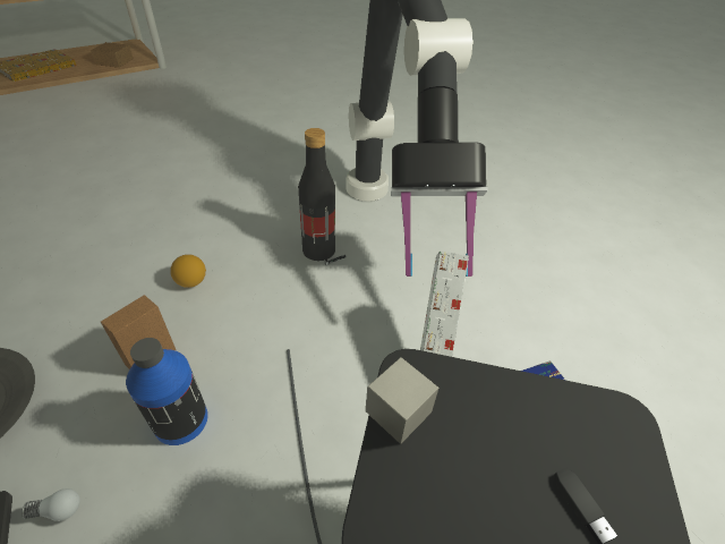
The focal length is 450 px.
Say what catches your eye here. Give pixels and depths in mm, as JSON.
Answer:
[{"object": "box", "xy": [136, 328], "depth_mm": 575}, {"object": "bottle", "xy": [165, 392], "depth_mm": 483}, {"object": "bulb", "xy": [53, 506], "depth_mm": 472}, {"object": "cube", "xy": [400, 399], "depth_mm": 302}]

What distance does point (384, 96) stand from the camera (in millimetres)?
787

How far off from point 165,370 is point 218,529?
184mm

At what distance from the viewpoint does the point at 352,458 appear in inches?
21.71

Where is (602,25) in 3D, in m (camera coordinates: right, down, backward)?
(1.034, -1.064, -1.936)

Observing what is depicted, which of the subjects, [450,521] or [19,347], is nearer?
[450,521]

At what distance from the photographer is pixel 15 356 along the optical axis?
2.027 ft

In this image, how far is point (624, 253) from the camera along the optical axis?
0.85m

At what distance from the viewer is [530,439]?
322 mm

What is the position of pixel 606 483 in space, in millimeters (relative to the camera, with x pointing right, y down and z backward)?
(164, 142, -302)

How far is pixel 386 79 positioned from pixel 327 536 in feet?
2.21

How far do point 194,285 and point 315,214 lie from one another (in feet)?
0.74

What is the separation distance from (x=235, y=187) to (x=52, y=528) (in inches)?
25.94

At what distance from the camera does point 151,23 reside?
1.31 m

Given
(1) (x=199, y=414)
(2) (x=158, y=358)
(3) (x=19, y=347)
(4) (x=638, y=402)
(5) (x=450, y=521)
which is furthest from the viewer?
(3) (x=19, y=347)

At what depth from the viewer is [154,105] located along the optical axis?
3.980 ft

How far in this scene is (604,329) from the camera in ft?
2.35

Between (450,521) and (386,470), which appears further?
(386,470)
